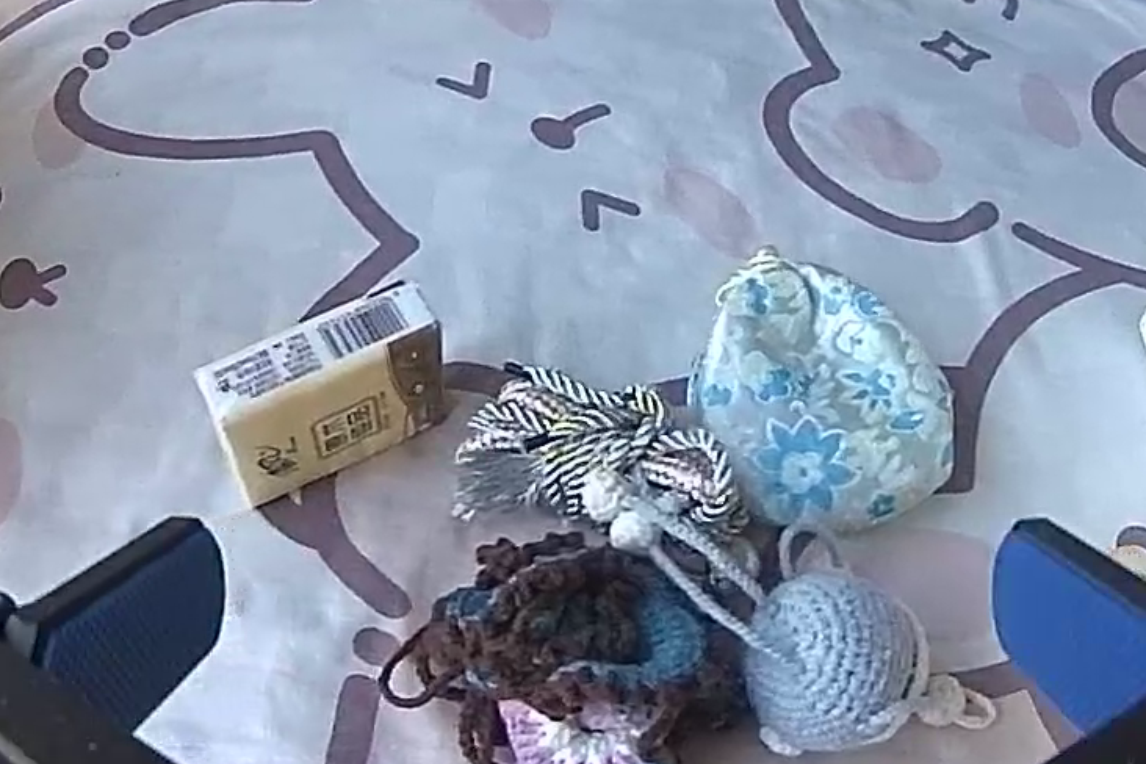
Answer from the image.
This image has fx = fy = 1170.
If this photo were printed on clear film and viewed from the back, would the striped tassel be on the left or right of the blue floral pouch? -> right
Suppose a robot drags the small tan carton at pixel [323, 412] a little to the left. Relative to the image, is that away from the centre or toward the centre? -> away from the centre
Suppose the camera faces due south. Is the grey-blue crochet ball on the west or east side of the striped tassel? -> west
